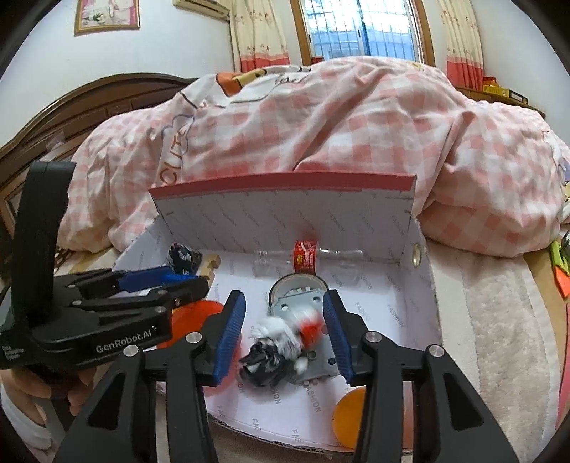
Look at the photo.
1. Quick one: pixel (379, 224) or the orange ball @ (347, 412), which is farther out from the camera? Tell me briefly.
Pixel (379, 224) is deeper.
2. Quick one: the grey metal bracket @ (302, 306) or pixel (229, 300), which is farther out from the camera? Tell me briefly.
The grey metal bracket @ (302, 306) is deeper.
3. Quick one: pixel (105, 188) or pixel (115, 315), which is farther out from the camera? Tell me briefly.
Pixel (105, 188) is deeper.
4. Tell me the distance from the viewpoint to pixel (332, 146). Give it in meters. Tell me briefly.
Its depth is about 0.177 m.
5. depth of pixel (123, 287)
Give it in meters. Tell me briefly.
The camera is 0.148 m from pixel (123, 287).
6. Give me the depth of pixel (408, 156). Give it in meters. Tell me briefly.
Estimated at 0.162 m.
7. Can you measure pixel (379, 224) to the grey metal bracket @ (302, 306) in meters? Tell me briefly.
About 0.091 m apart.
